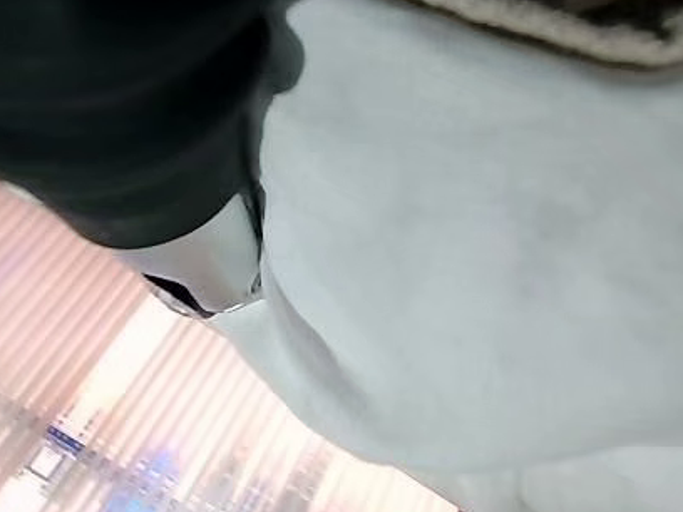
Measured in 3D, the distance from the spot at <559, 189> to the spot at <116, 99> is 6.1 cm.
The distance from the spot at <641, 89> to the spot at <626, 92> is 0.2 cm.
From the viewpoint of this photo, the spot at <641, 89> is 6.5 cm away.
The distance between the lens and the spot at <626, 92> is 6.5 cm.
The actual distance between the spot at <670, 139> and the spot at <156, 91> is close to 6.6 cm.
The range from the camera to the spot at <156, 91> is 6.8 cm.
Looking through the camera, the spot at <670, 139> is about 6.7 cm away.
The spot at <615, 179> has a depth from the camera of 7.2 cm.
